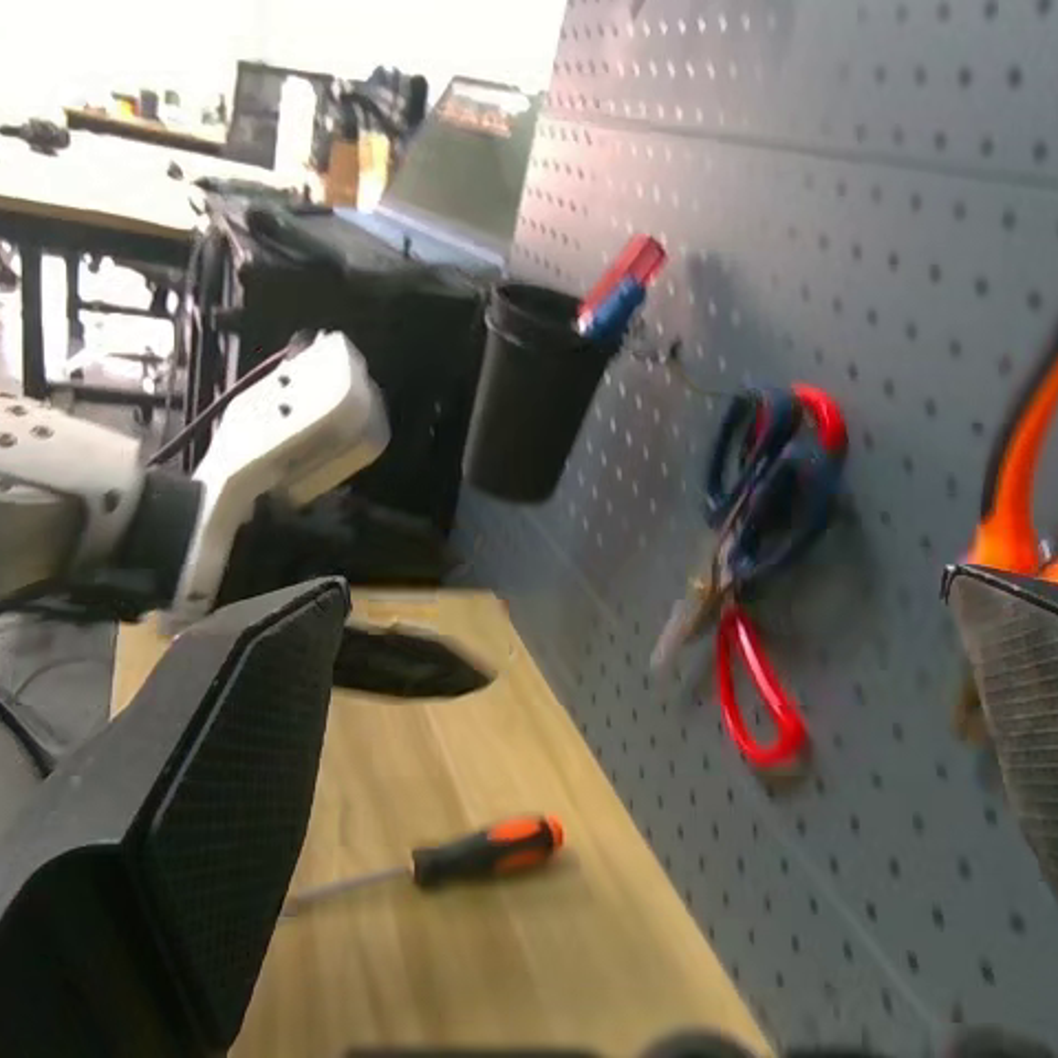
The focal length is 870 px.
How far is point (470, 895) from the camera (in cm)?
44.3
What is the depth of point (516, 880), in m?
0.46
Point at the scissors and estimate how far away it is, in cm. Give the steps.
Location: (783, 439)
Edge pixels: (725, 726), (770, 391)
Apparent size = √((770 − 725)² + (726 − 391)²) = 338 px
True size ≈ 16.1 cm
Distance from the camera = focal length × true size ÷ apparent size = 870 × 16.1 ÷ 338 = 41.4 cm
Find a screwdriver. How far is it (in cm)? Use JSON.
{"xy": [523, 843], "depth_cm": 45.7}
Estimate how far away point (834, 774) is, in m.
0.37
